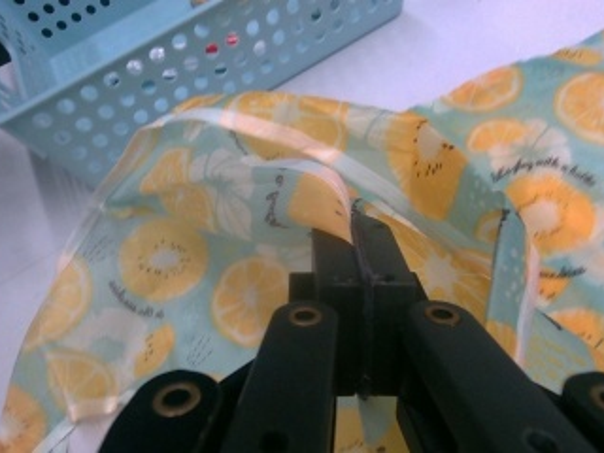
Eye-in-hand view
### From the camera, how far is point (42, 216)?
294 millimetres

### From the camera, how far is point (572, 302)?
185 millimetres

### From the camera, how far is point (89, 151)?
260 millimetres

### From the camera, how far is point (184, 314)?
215 millimetres

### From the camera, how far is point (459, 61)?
276 millimetres

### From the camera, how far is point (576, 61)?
242 millimetres

